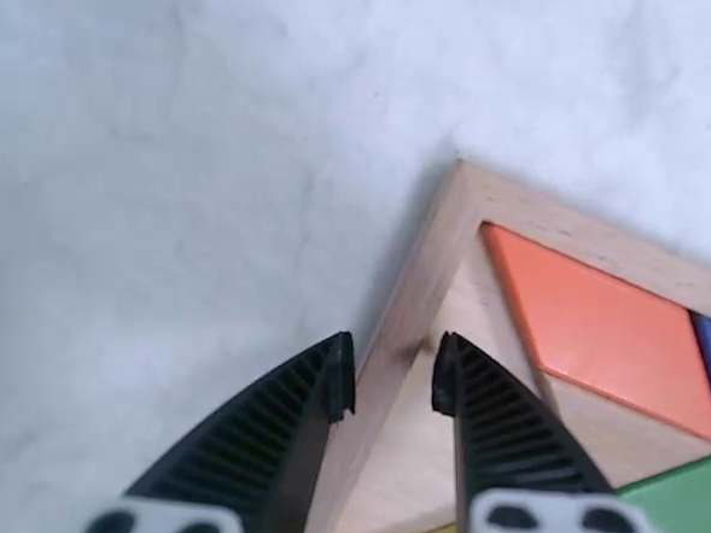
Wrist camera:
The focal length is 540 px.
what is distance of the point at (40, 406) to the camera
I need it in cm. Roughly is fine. I'd say 13cm.
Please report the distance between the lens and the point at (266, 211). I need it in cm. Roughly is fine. About 12cm.
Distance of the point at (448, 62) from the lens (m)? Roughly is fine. The depth is 0.11m.
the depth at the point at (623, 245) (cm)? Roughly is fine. Roughly 11cm.
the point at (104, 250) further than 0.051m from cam Yes
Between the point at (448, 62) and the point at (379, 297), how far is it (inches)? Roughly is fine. Roughly 2in.
